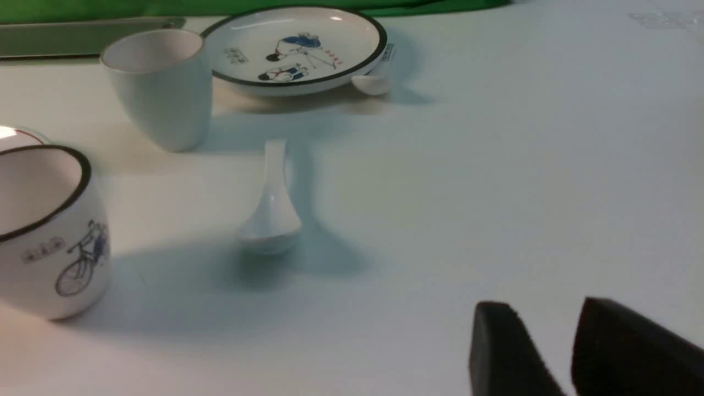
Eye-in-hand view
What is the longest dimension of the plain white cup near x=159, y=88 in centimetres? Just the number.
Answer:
9.3
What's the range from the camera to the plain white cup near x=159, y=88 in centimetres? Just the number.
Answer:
34.5
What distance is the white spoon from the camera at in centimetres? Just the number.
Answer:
34.3
